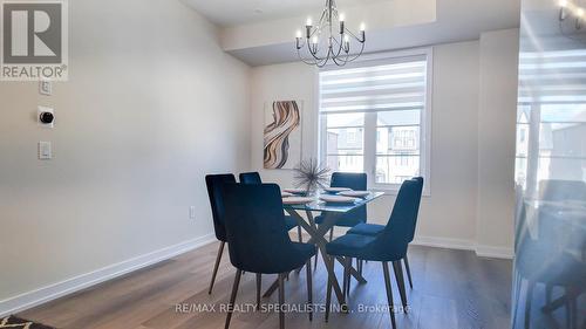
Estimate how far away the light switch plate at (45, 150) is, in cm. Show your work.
Edges: (44, 141), (44, 159)
Real size ≈ 13.5 cm
Apparent size = 159 - 141 = 18 px
Focal length ≈ 320 px
Distance from the camera = focal length · real size / apparent size = 320 · 13.5 / 18 = 240.0 cm
